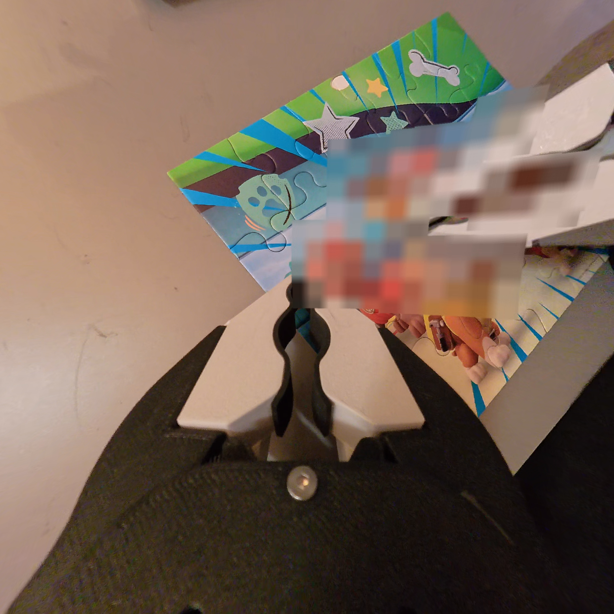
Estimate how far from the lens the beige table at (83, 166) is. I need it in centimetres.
14.1 centimetres
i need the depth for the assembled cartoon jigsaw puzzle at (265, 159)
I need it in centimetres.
16.2 centimetres
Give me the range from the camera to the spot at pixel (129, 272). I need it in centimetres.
13.8 centimetres
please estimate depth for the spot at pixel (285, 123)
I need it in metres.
0.169 metres
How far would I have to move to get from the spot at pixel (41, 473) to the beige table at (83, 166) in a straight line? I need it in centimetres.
15.5 centimetres
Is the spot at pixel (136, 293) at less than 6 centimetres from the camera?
no
